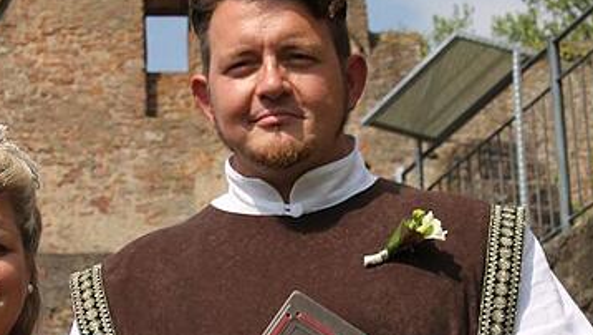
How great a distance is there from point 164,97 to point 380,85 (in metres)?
1.87

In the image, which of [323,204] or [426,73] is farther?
[426,73]

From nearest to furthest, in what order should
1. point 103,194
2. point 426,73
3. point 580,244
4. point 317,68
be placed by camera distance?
point 317,68 → point 580,244 → point 426,73 → point 103,194

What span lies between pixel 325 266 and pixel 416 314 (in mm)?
236

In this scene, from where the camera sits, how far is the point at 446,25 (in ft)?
88.7

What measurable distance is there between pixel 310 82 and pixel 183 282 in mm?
552

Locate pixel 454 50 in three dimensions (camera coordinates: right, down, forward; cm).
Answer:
(100, -74, 1023)

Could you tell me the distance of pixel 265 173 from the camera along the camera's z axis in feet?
12.2

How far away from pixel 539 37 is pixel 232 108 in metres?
20.4

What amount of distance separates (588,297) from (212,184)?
6.11 metres

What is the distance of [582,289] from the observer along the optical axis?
7894 millimetres

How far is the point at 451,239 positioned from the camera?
362cm

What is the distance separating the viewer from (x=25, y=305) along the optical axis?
3.37 meters

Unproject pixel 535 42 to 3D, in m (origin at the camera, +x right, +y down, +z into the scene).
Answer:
(3.50, -1.83, 23.67)

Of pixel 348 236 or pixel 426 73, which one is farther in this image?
pixel 426 73

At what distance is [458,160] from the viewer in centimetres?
1154

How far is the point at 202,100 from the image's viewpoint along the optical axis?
380 centimetres

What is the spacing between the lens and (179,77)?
45.6ft

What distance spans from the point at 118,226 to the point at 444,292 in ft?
32.5

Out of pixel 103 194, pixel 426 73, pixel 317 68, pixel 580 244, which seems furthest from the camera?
pixel 103 194

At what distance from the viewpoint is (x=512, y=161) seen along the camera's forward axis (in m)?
11.2

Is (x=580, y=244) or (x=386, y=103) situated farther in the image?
(x=386, y=103)

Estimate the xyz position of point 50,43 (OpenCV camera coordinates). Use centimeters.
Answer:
(-214, -108, 1379)
